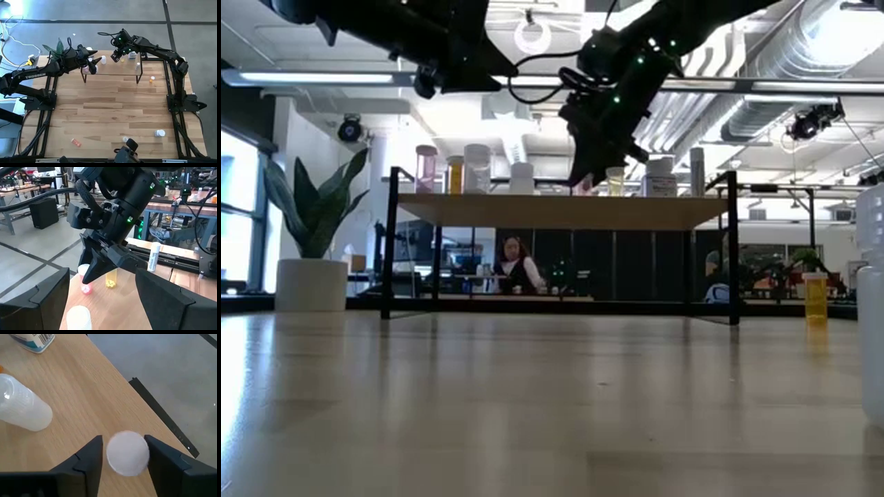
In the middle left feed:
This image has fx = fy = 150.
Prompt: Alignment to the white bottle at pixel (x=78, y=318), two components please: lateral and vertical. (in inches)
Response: left by 1.1 inches; down by 3.6 inches

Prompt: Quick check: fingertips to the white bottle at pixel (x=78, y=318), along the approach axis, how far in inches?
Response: 2.0 inches

